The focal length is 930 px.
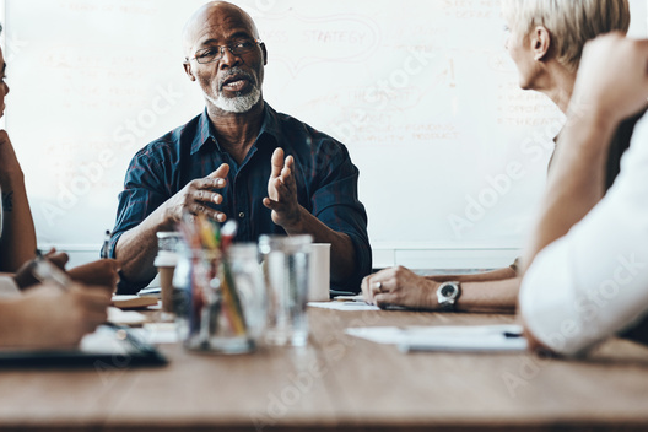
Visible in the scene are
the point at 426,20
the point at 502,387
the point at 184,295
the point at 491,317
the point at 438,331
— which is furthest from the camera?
the point at 426,20

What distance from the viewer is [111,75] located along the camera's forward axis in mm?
3523

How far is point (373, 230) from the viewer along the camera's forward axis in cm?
352

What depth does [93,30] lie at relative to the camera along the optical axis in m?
3.52

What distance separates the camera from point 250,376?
970mm

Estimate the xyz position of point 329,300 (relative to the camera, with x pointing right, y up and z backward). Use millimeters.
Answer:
(9, -168, -1901)

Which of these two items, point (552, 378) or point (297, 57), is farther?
point (297, 57)

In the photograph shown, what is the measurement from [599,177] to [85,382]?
0.67 metres

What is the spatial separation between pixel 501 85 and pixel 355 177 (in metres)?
1.13

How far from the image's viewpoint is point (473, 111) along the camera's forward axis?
11.4ft

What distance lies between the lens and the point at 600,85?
3.93ft

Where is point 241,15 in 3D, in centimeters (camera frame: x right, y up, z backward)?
(-24, 58, -264)

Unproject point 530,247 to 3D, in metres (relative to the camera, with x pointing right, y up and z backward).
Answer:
(0.25, -0.04, -1.19)

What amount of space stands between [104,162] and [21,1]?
0.71 m

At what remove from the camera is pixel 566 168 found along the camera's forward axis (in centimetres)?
120

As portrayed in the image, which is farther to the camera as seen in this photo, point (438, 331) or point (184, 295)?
point (438, 331)

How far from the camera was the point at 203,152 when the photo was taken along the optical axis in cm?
259

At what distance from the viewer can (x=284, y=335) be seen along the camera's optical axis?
4.03ft

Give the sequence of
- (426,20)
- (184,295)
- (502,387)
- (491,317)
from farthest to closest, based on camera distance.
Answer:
(426,20) → (491,317) → (184,295) → (502,387)

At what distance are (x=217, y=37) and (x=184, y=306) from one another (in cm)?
160

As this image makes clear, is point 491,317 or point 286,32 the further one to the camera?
point 286,32

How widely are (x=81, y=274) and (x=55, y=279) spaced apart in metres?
0.34

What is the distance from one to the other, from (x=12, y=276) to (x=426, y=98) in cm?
224
